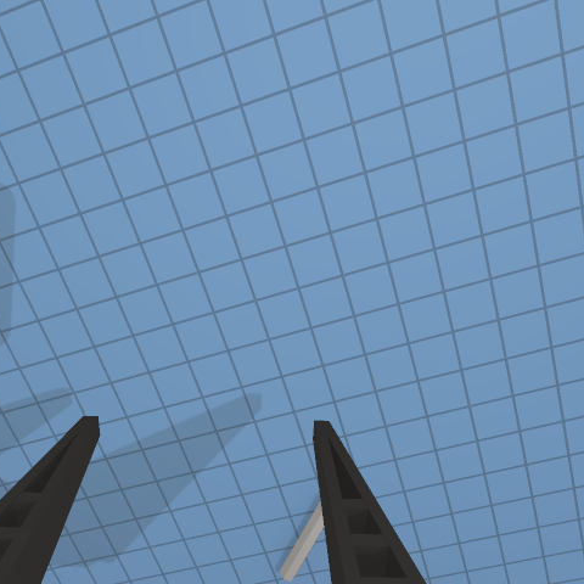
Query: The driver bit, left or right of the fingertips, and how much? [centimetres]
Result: 2.4 centimeters to the right
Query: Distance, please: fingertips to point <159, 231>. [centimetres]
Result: approximately 4.8 centimeters
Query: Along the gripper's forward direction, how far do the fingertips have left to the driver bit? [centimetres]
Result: approximately 2.0 centimeters
